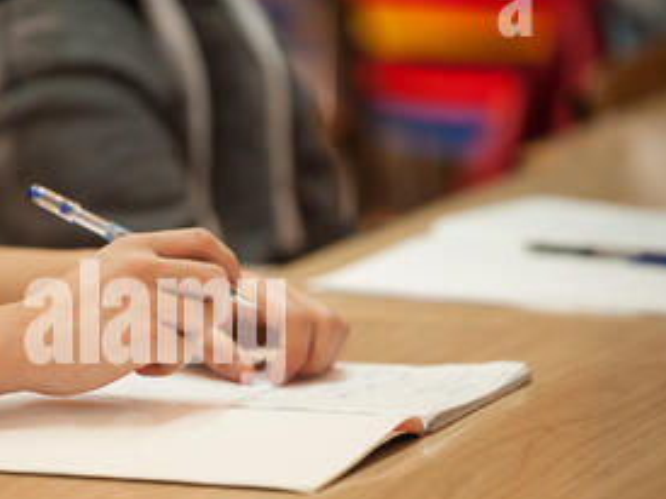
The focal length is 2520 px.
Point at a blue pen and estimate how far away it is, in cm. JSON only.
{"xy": [90, 221], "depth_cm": 114.3}
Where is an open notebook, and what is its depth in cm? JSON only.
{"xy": [202, 427], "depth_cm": 106.8}
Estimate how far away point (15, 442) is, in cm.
105.2
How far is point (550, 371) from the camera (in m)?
1.171
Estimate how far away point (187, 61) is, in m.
1.667
